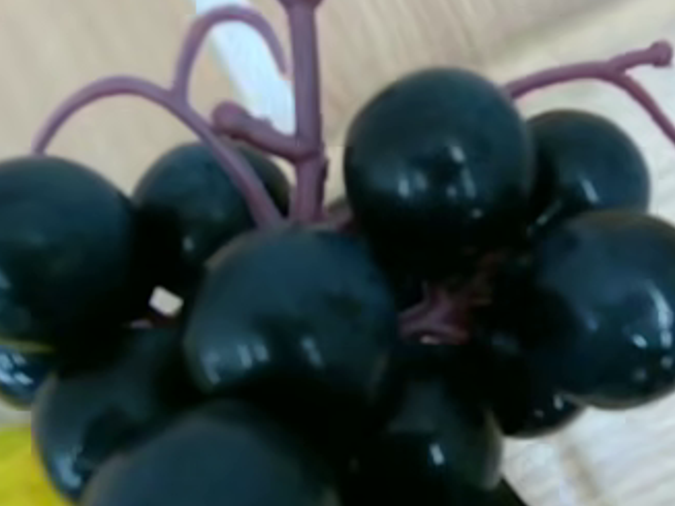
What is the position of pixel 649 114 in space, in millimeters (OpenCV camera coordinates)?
(73, -33, 182)

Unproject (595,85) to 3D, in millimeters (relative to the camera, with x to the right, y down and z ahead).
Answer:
(61, -40, 184)

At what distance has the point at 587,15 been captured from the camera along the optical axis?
0.624 ft

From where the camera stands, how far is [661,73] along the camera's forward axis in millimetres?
181

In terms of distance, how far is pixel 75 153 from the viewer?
0.211 m

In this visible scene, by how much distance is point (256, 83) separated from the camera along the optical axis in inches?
7.99

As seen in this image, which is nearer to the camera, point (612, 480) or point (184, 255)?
point (184, 255)

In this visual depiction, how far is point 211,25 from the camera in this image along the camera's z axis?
0.667ft

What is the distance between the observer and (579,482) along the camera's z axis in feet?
0.623

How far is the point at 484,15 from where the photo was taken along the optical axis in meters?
0.194

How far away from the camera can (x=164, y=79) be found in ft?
0.677

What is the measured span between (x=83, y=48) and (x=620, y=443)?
6.51 inches

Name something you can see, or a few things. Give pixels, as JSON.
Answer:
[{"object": "grapes", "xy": [327, 296]}]

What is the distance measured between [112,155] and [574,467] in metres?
0.139

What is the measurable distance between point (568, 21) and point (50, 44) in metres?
0.130
